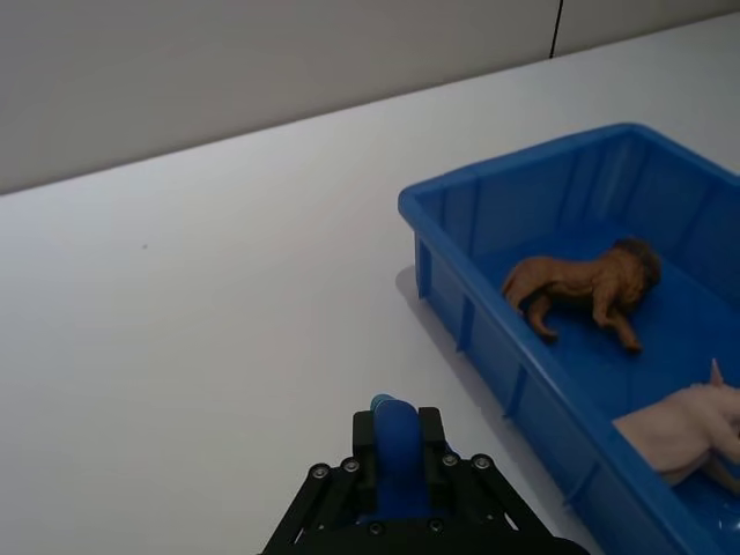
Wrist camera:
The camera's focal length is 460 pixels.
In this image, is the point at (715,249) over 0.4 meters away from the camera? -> No.
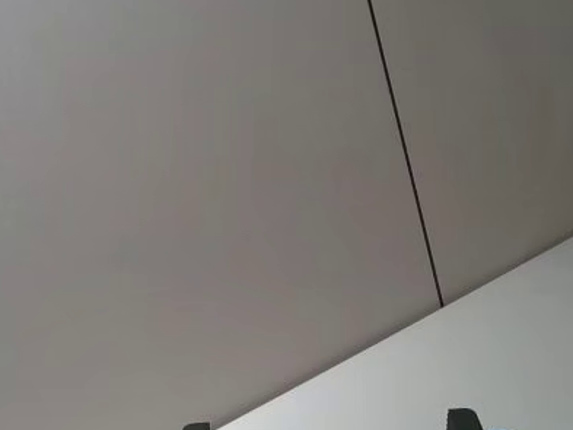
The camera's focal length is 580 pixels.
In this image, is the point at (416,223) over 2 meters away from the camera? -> No.
